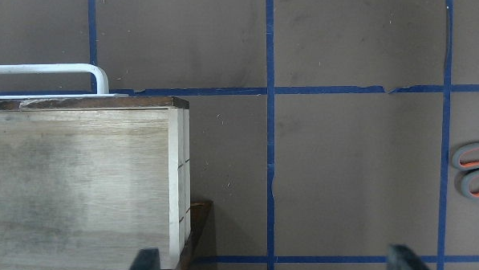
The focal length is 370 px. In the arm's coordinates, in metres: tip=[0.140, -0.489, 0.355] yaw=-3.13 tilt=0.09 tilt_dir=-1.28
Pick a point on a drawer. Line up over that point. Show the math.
Drawer: pixel (82, 176)
Where the gripper would land: (260, 158)
Offset right in the image ≈ -0.194 m
Offset up in the image ≈ -0.002 m
Image right, in the arm's axes = (cos(yaw), sin(yaw)) = (cos(-3.13), sin(-3.13)) = (-1.000, -0.012)
Image up, in the arm's axes = (-sin(yaw), cos(yaw)) = (0.012, -1.000)
Move = offset right · image right + offset up · image up = -0.194 · (-1.000, -0.012) + (-0.002) · (0.012, -1.000) = (0.194, 0.004) m
New position = tip + move = (0.140, -0.489) + (0.194, 0.004) = (0.334, -0.485) m
Distance to move = √(0.194² + 0.004²) = 0.194 m
Already lined up (within 0.02 m)? 0.194 ≥ 0.02, so no
